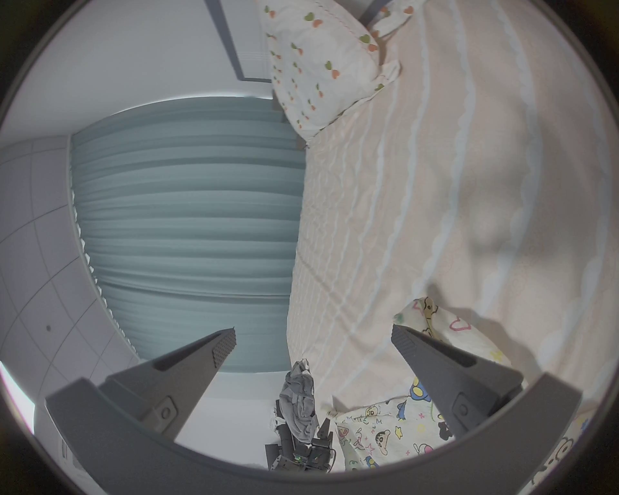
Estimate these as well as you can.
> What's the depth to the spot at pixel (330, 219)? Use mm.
498 mm
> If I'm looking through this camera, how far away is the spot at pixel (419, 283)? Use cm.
18.7 cm
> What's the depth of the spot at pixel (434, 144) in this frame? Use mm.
155 mm
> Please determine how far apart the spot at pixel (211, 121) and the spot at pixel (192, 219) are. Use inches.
30.3 in
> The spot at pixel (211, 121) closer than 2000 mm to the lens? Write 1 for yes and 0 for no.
1
